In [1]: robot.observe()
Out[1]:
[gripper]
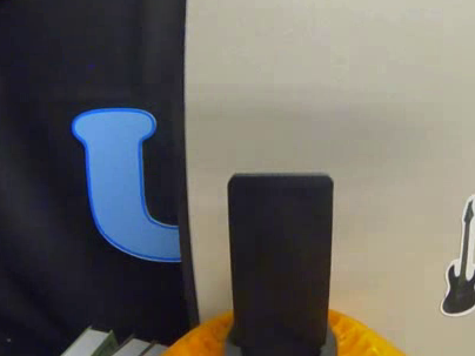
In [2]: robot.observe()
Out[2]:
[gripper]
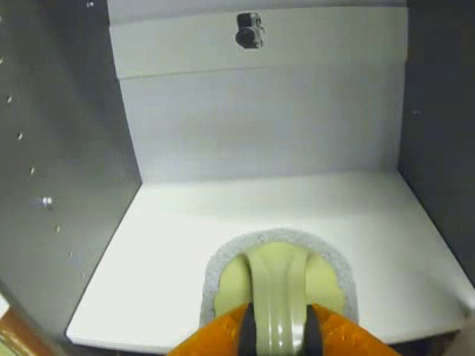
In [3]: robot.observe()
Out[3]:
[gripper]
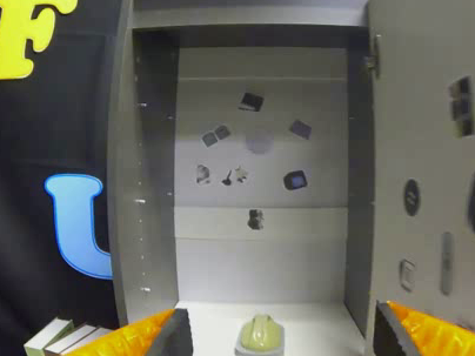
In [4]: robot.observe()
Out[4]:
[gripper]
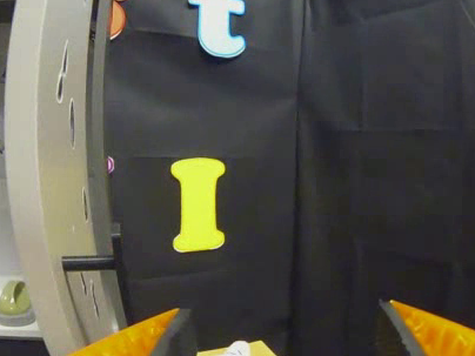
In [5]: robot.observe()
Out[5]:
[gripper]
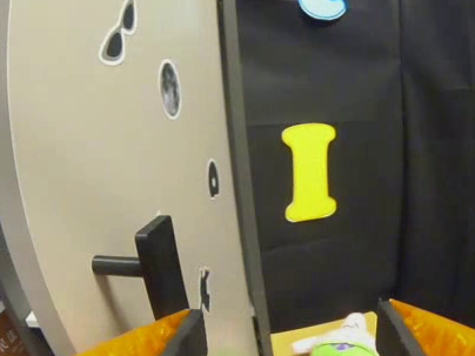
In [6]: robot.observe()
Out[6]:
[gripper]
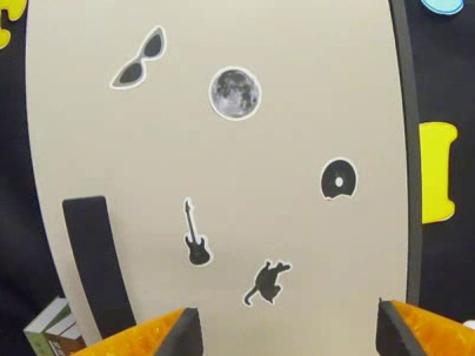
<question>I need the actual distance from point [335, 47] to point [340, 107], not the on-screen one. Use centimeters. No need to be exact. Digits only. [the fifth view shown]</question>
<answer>24</answer>
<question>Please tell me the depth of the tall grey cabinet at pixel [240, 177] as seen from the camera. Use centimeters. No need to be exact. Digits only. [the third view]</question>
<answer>76</answer>
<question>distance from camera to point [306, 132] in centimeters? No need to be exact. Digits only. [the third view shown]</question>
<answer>74</answer>
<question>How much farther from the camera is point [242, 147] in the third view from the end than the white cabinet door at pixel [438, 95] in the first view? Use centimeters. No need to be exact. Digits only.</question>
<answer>121</answer>
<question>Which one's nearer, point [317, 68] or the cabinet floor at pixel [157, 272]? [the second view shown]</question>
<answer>cabinet floor at pixel [157, 272]</answer>
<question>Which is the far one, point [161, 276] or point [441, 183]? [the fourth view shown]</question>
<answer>point [161, 276]</answer>
